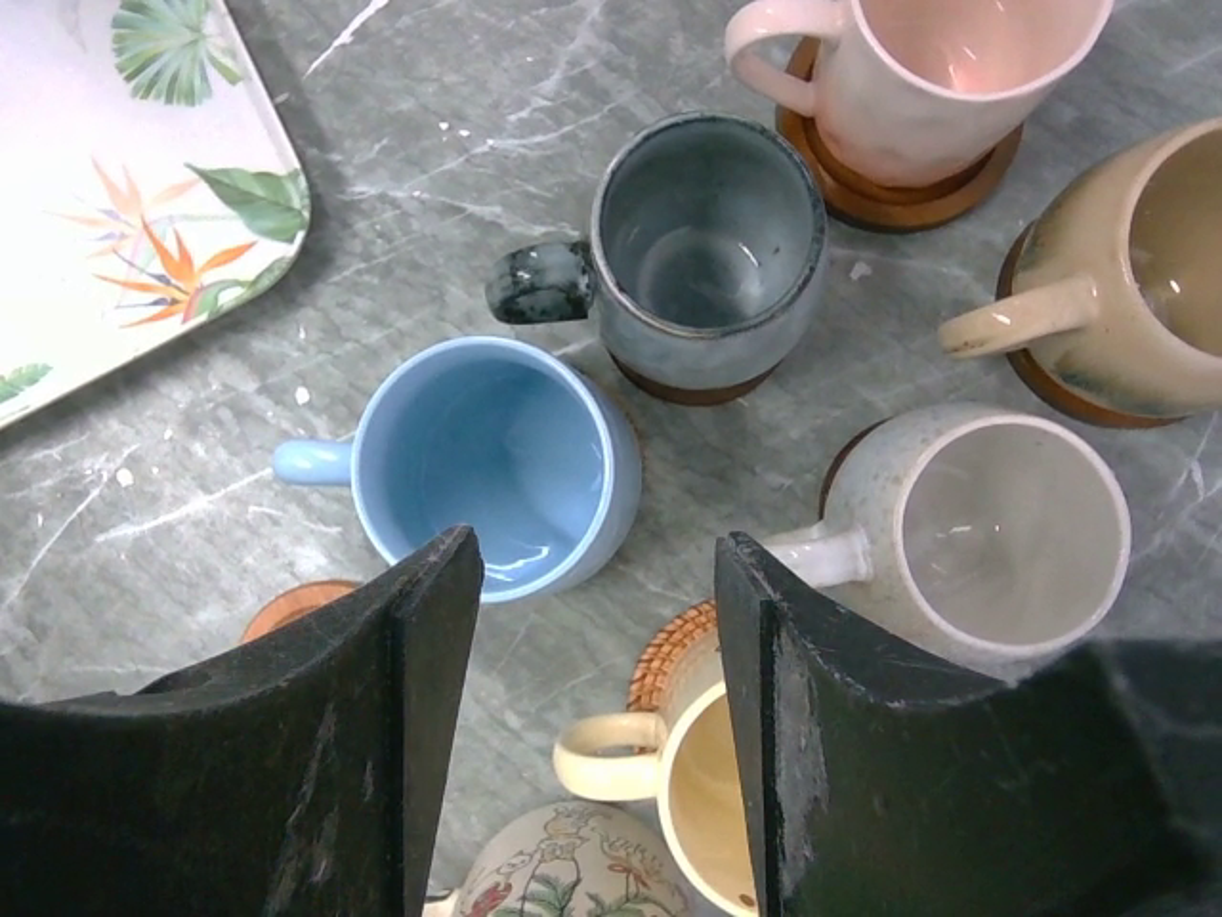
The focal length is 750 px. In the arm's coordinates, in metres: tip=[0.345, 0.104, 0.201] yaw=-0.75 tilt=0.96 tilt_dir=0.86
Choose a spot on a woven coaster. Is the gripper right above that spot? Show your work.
Woven coaster: pixel (673, 640)
Spot straight below the gripper: (644, 522)
Offset right in the image ~ 0.013 m
Offset up in the image ~ -0.052 m
Image right, in the arm's axes = (cos(yaw), sin(yaw)) = (cos(-0.75), sin(-0.75)) = (0.732, -0.682)
Image up, in the arm's axes = (-sin(yaw), cos(yaw)) = (0.682, 0.732)
Move = offset right * image right + offset up * image up = 0.013 * (0.732, -0.682) + (-0.052) * (0.682, 0.732) = (-0.026, -0.047) m
New position = tip + move = (0.345, 0.104) + (-0.026, -0.047) = (0.319, 0.057) m
Length of the move = sqrt((-0.026)**2 + (-0.047)**2) = 0.054 m
Lined up (within 0.02 m)? 0.054 >= 0.02, so no
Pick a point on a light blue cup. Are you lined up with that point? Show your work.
Light blue cup: pixel (482, 434)
Spot straight below the gripper: (644, 522)
Offset right in the image ~ -0.073 m
Offset up in the image ~ 0.039 m
Image right, in the arm's axes = (cos(yaw), sin(yaw)) = (cos(-0.75), sin(-0.75)) = (0.732, -0.682)
Image up, in the arm's axes = (-sin(yaw), cos(yaw)) = (0.682, 0.732)
Move = offset right * image right + offset up * image up = -0.073 * (0.732, -0.682) + 0.039 * (0.682, 0.732) = (-0.027, 0.078) m
New position = tip + move = (0.345, 0.104) + (-0.027, 0.078) = (0.318, 0.182) m
Length of the move = sqrt((-0.027)**2 + 0.078**2) = 0.083 m
Lined up (within 0.02 m)? 0.083 >= 0.02, so no
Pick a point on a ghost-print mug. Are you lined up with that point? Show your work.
Ghost-print mug: pixel (697, 272)
Spot straight below the gripper: (644, 522)
Offset right in the image ~ 0.024 m
Offset up in the image ~ 0.111 m
Image right, in the arm's axes = (cos(yaw), sin(yaw)) = (cos(-0.75), sin(-0.75)) = (0.732, -0.682)
Image up, in the arm's axes = (-sin(yaw), cos(yaw)) = (0.682, 0.732)
Move = offset right * image right + offset up * image up = 0.024 * (0.732, -0.682) + 0.111 * (0.682, 0.732) = (0.093, 0.065) m
New position = tip + move = (0.345, 0.104) + (0.093, 0.065) = (0.438, 0.169) m
Length of the move = sqrt(0.093**2 + 0.065**2) = 0.113 m
Lined up (within 0.02 m)? 0.113 >= 0.02, so no
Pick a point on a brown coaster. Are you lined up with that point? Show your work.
Brown coaster: pixel (867, 205)
Spot straight below the gripper: (644, 522)
Offset right in the image ~ 0.100 m
Offset up in the image ~ 0.141 m
Image right, in the arm's axes = (cos(yaw), sin(yaw)) = (cos(-0.75), sin(-0.75)) = (0.732, -0.682)
Image up, in the arm's axes = (-sin(yaw), cos(yaw)) = (0.682, 0.732)
Move = offset right * image right + offset up * image up = 0.100 * (0.732, -0.682) + 0.141 * (0.682, 0.732) = (0.169, 0.035) m
New position = tip + move = (0.345, 0.104) + (0.169, 0.035) = (0.514, 0.139) m
Length of the move = sqrt(0.169**2 + 0.035**2) = 0.173 m
Lined up (within 0.02 m)? 0.173 >= 0.02, so no
